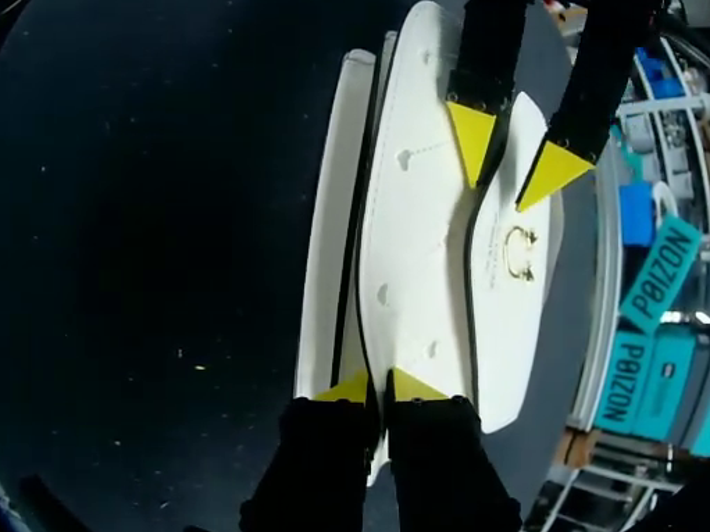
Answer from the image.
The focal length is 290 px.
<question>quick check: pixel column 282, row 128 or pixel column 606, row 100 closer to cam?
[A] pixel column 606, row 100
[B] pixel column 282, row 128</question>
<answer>[A]</answer>
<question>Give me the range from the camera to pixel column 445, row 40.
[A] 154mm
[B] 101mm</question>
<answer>[B]</answer>
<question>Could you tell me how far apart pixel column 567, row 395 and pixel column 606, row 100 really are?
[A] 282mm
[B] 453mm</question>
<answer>[B]</answer>
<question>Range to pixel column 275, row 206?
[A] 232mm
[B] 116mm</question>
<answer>[B]</answer>
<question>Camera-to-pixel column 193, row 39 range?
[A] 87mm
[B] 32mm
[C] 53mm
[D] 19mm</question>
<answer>[A]</answer>
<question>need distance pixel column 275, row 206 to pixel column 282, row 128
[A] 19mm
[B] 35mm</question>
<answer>[B]</answer>
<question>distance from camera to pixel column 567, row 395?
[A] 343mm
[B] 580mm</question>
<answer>[A]</answer>
